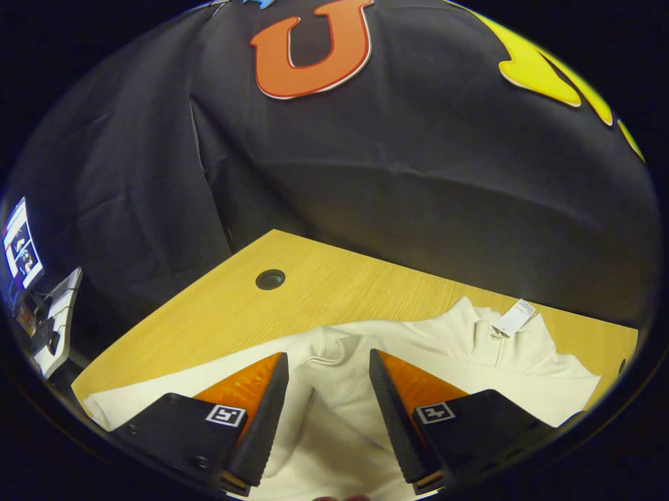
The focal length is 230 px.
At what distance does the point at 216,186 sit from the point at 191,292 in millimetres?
391

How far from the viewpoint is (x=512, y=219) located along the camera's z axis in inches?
8.95

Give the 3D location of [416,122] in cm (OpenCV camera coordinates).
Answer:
(10.8, -19.1, 23.3)

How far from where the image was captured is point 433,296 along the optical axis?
32.2 cm

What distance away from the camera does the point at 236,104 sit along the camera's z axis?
378 mm

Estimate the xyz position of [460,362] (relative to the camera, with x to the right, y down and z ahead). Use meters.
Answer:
(0.155, 0.153, 0.209)

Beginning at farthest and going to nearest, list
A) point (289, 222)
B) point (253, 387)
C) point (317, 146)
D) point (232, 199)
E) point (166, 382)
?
point (232, 199) > point (289, 222) > point (317, 146) > point (166, 382) > point (253, 387)

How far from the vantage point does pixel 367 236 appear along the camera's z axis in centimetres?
41.3

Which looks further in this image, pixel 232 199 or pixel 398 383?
pixel 232 199

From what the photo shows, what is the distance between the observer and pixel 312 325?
0.298m

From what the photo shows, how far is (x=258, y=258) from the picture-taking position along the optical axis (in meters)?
0.468

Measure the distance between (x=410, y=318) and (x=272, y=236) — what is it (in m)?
0.399

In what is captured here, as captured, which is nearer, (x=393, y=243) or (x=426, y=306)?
(x=426, y=306)

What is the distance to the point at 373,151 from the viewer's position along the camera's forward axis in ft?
0.980

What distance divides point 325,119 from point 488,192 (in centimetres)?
27.4

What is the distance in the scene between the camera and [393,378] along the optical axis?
0.328ft

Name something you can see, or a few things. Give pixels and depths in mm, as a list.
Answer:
- small white tag [514,318]: 240 mm

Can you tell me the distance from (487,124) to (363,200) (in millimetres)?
243
